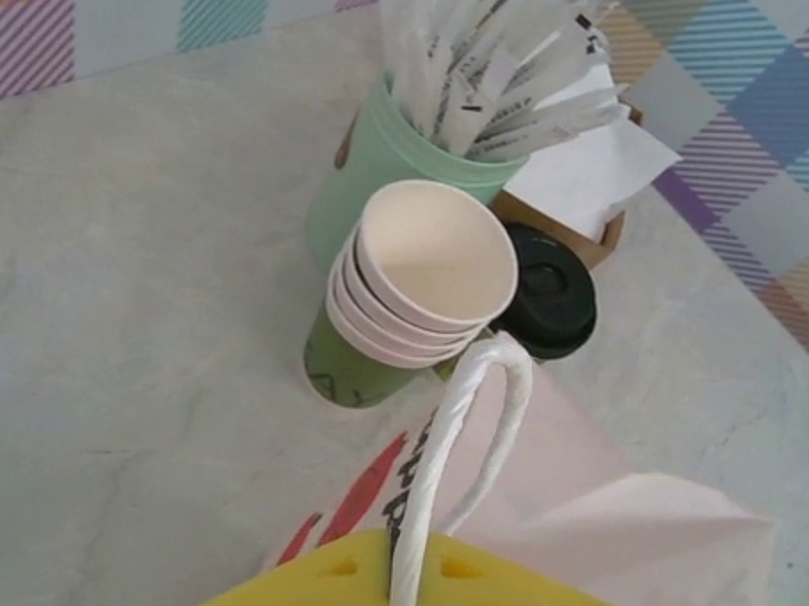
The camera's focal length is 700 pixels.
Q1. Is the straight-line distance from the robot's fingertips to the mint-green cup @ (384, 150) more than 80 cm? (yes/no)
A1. no

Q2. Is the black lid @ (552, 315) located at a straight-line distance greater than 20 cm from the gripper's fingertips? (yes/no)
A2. yes

